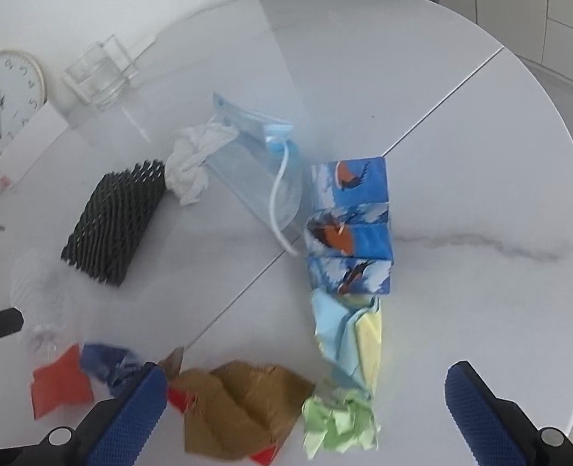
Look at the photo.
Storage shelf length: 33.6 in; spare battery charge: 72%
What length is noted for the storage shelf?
33.6 in
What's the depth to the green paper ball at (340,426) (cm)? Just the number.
14.5
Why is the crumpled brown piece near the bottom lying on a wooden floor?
It's on a pale, whitish surface, not a wooden floor.
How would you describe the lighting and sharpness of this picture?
The light is soft and fairly even, and the picture looks a little soft and grainy.
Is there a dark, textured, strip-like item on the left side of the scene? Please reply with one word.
Yes
